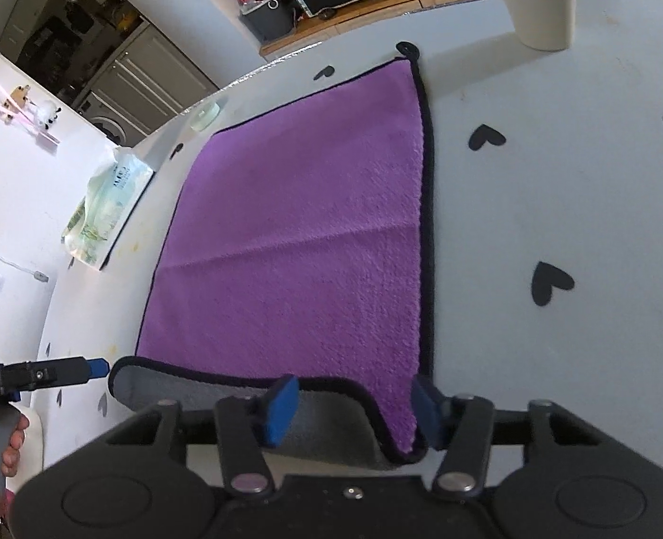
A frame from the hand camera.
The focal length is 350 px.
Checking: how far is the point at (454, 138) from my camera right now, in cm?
23.0 cm
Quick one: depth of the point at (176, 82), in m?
2.069 m
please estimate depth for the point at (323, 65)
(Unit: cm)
36.7 cm
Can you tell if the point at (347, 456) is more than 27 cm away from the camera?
no
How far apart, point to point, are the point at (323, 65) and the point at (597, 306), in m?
0.372 m
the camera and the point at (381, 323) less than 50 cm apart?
yes
